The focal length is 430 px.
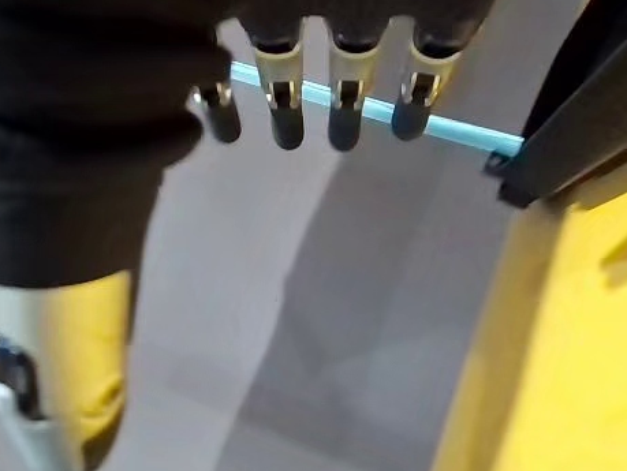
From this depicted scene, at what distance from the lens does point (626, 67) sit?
118 millimetres

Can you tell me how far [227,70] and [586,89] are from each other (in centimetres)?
12.9

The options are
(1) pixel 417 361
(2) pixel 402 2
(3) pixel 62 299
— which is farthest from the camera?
(1) pixel 417 361

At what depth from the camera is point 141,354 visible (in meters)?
0.73

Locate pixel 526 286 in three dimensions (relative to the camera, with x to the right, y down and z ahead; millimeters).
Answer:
(122, 29, 250)

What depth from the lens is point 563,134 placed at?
19.9 centimetres

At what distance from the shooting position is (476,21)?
9.9 centimetres

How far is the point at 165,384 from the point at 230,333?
0.14 m

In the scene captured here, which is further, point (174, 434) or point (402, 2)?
point (174, 434)

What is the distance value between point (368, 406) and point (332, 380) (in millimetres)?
66

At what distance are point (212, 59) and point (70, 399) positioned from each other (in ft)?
0.19

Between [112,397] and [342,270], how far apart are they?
2.160 ft

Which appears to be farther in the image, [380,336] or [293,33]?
[380,336]

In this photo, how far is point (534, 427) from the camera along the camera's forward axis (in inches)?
7.81

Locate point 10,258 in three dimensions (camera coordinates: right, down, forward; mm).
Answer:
(-43, 3, 59)

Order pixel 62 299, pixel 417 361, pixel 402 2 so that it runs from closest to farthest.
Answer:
pixel 62 299 < pixel 402 2 < pixel 417 361

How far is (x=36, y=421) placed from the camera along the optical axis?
0.06 m

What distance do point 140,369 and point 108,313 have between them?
0.74m

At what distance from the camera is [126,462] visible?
0.68 m

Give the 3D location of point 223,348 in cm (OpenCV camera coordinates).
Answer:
(-15.3, 19.2, 71.4)

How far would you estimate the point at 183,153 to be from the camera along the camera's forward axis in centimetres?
7.6

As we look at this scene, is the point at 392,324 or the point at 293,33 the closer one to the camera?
the point at 293,33

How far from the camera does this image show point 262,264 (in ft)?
2.45
